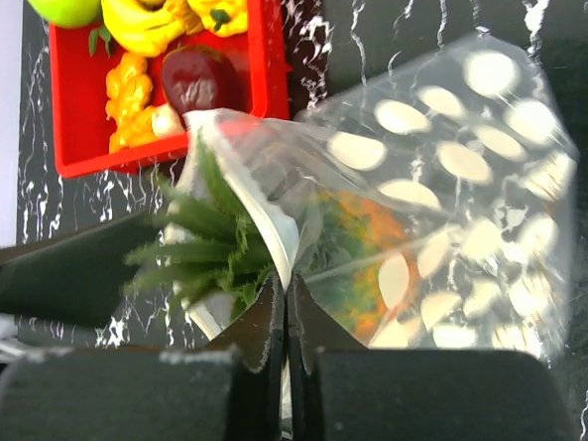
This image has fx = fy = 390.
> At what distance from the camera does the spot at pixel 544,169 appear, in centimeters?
Maybe 28.8 centimeters.
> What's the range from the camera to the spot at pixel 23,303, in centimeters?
Close to 17.4 centimeters.
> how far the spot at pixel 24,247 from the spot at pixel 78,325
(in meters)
approx 0.047 meters
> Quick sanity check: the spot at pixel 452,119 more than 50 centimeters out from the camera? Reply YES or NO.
NO
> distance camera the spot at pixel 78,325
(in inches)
The camera is 7.6 inches from the spot at pixel 78,325.
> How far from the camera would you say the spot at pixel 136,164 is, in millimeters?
About 464 millimeters.
